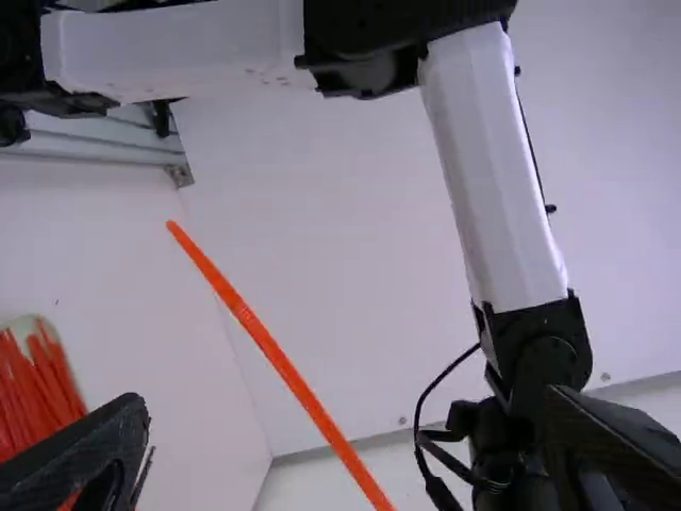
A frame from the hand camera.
the depth at the surface at x=295, y=284 (centimetres)? No need to be exact. Answer in JSON. Answer: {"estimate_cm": 84}
Along the viewing direction, how far away is the surface at x=125, y=292 (centimetres)? No need to be exact. Answer in JSON. Answer: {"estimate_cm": 59}
Of the surface at x=71, y=42 and the surface at x=159, y=364, which one is farther from the camera? Answer in JSON. Answer: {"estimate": "surface at x=159, y=364"}
